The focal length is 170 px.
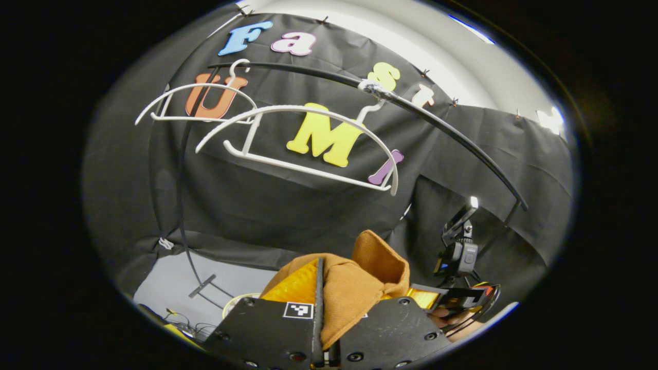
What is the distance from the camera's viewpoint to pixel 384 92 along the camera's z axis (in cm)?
19.3

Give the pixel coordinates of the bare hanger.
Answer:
[304, 143]

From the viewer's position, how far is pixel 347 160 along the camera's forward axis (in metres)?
0.858

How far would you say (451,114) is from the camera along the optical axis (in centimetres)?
80.6

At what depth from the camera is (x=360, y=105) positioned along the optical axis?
2.396 feet

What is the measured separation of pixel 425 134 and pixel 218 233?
1.469m

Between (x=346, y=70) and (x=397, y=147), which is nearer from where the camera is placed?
(x=346, y=70)

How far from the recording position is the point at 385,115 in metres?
0.769

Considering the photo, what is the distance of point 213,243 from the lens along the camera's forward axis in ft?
2.746

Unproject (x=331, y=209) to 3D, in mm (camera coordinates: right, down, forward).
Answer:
(16, 148, 951)

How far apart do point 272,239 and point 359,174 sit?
0.702 metres

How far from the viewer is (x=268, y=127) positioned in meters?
0.681

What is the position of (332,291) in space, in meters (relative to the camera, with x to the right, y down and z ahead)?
(0.003, 0.071, 0.080)

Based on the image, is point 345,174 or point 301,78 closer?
point 301,78

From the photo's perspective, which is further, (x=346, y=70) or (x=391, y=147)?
(x=391, y=147)

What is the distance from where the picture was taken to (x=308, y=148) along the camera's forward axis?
0.769 m

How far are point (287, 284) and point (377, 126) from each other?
0.872 metres

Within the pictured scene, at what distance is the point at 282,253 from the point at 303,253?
147mm
